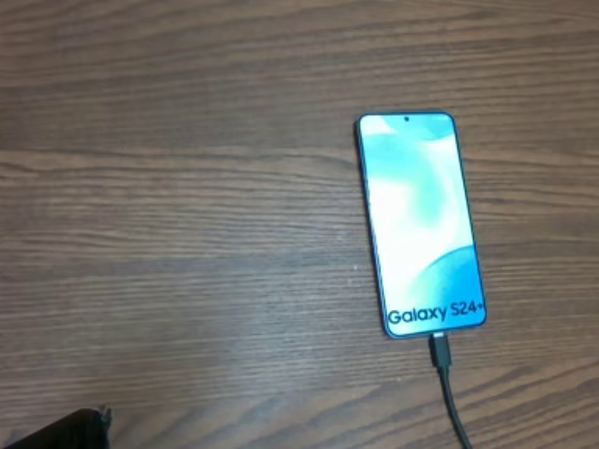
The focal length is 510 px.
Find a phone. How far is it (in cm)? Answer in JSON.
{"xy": [431, 284], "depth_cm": 35.0}
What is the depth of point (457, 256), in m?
0.358
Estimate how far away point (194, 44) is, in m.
0.343
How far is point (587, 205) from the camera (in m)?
0.405
